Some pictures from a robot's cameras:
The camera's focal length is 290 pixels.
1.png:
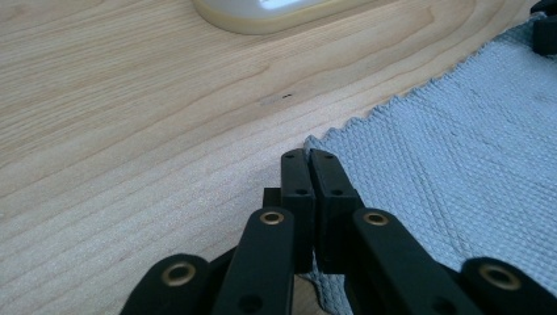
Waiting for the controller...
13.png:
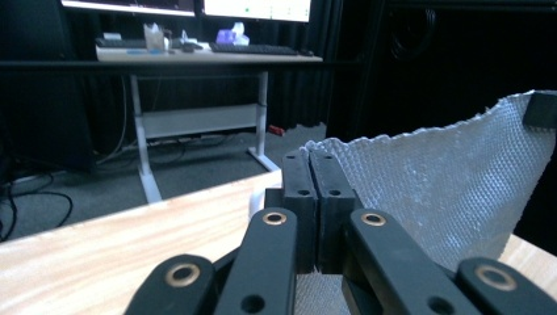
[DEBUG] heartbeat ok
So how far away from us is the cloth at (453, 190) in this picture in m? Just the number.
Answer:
0.196
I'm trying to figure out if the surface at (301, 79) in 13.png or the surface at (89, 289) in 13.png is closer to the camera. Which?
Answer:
surface at (89, 289) in 13.png
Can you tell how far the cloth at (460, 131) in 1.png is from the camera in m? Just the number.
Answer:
0.140
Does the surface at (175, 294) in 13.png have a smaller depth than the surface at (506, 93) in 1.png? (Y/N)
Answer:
Y.
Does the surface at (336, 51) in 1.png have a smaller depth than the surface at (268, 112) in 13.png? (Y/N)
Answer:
Y.
